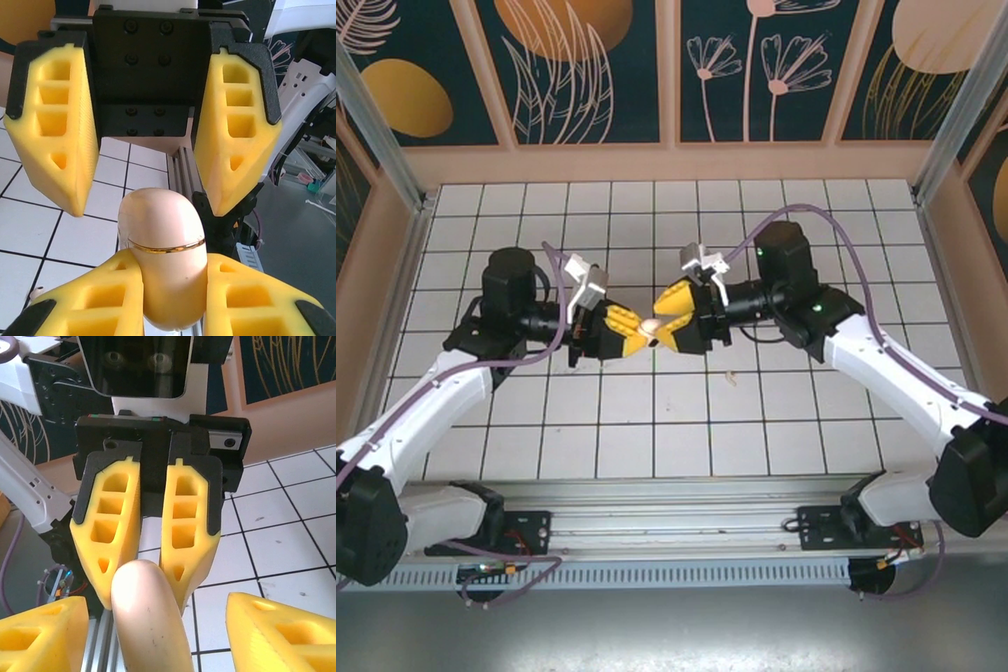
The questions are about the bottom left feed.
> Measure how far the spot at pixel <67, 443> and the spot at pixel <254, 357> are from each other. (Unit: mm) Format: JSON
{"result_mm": 478}
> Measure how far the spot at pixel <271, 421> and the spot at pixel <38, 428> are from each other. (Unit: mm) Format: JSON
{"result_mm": 573}
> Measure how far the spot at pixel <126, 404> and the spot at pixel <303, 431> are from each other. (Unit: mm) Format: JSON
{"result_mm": 649}
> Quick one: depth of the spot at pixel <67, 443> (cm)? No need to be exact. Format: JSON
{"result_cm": 70}
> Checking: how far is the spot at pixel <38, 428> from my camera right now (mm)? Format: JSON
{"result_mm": 675}
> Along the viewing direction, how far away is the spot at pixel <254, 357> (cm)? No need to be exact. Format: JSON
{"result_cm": 59}
